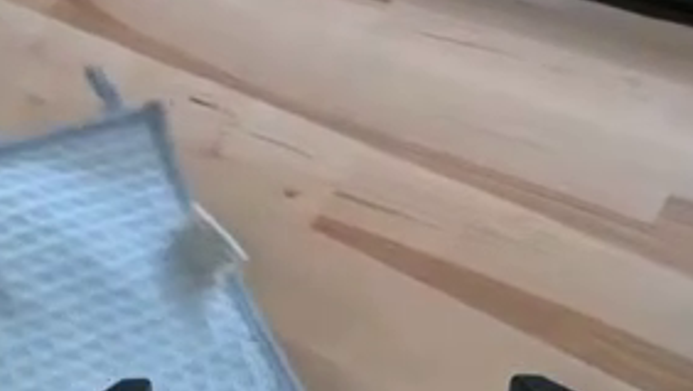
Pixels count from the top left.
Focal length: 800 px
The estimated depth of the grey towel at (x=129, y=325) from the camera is 0.270 m.
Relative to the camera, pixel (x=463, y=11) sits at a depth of 0.361 m.
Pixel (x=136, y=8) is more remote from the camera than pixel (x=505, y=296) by 0.112 m.
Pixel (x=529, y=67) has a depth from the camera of 0.340 m.
